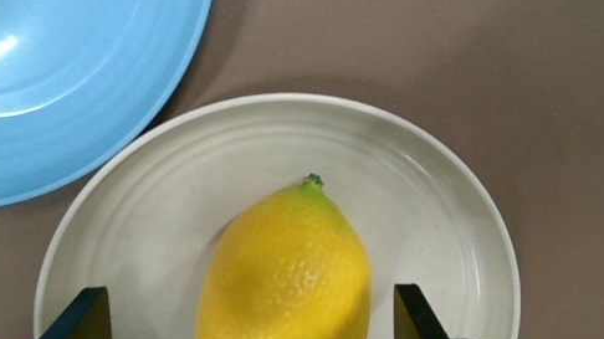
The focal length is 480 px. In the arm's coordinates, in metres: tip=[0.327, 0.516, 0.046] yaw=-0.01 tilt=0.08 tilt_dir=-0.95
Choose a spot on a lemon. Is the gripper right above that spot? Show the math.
Lemon: pixel (285, 303)
Spot straight below the gripper: (253, 292)
Gap right in the picture: about 0.011 m
Gap up in the picture: about 0.002 m
Picture right, in the arm's axes = (cos(yaw), sin(yaw)) = (cos(-0.01), sin(-0.01)) = (1.000, -0.010)
Picture up, in the arm's axes = (-sin(yaw), cos(yaw)) = (0.010, 1.000)
Move = gap right * picture right + gap up * picture up = 0.011 * (1.000, -0.010) + 0.002 * (0.010, 1.000) = (0.011, 0.002) m
New position = tip + move = (0.327, 0.516) + (0.011, 0.002) = (0.338, 0.518) m
Length of the move = sqrt(0.011^2 + 0.002^2) = 0.011 m
Lined up (within 0.02 m)? 0.011 < 0.02, so yes
